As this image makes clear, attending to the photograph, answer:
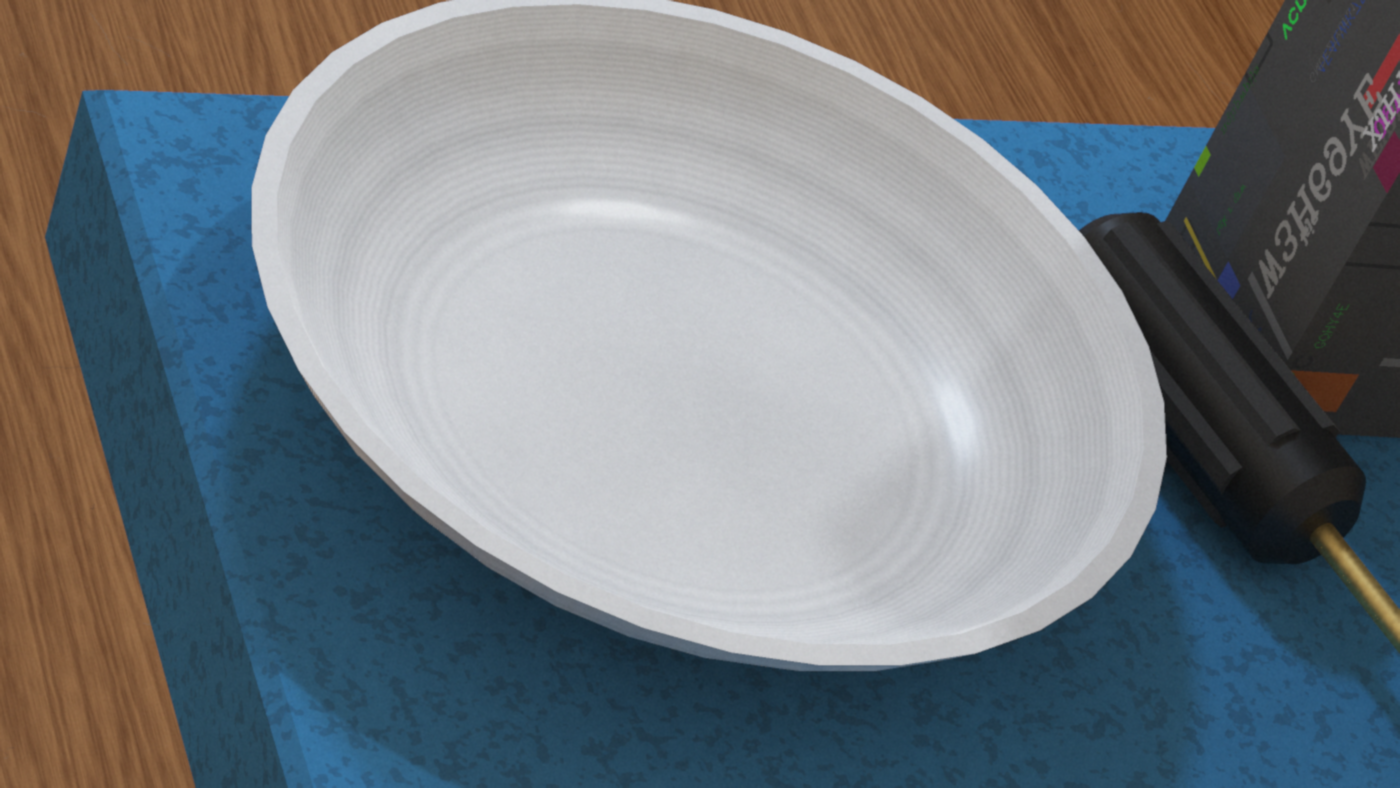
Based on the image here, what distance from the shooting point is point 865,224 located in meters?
0.456

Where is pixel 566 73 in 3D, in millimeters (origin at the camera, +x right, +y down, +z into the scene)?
(-17, -42, 450)

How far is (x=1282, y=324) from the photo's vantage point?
45.8 centimetres

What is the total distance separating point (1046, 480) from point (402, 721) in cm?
9.2

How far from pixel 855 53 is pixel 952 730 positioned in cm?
130.2

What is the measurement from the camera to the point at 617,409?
423 millimetres

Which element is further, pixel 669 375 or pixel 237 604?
pixel 669 375

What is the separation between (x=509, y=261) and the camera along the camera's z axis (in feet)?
1.434

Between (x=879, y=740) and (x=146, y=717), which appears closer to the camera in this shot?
(x=879, y=740)

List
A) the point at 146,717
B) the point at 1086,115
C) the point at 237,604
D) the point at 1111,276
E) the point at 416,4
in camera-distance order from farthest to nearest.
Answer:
the point at 1086,115 → the point at 416,4 → the point at 146,717 → the point at 1111,276 → the point at 237,604

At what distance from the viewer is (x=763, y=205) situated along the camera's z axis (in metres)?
0.456

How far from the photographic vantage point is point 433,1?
161.4 centimetres

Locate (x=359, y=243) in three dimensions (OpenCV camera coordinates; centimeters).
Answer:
(-4.2, -1.8, 42.2)

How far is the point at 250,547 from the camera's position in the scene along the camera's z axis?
15.48 inches

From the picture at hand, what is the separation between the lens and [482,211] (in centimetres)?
44.0

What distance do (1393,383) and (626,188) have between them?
0.353ft
